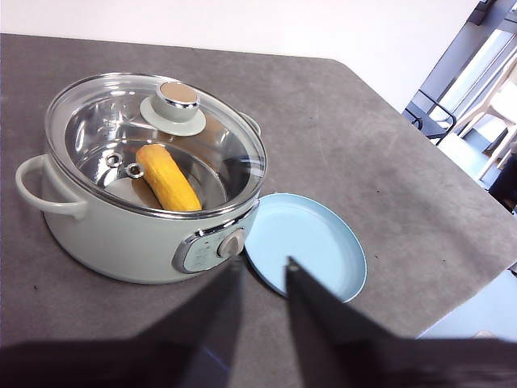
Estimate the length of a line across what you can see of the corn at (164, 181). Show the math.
Physical size ≈ 4.3 cm
Endpoints: (152, 190), (182, 171)
Size in pixels = √((182 − 152)² + (190 − 171)²) = 36 px
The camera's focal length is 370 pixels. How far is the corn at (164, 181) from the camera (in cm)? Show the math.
Depth = focal length × physical size / size in pixels = 370 × 4.3 / 36 = 44.2 cm
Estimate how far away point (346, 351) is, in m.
0.102
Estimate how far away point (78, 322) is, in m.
0.378
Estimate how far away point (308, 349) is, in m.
0.127
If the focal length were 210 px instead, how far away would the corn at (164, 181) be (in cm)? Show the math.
Depth = focal length × physical size / size in pixels = 210 × 4.3 / 36 = 25.1 cm
